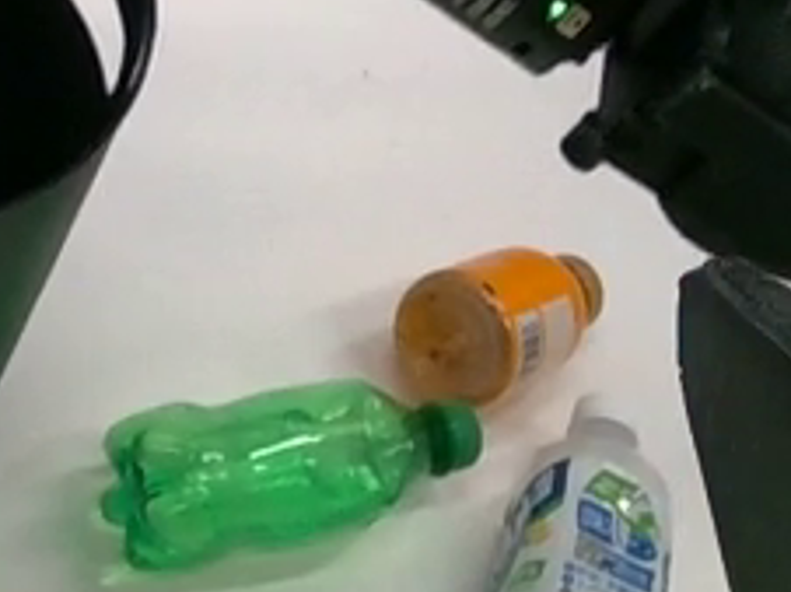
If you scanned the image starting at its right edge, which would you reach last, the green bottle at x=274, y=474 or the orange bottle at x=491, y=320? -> the green bottle
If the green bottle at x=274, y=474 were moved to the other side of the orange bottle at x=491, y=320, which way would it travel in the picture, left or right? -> right
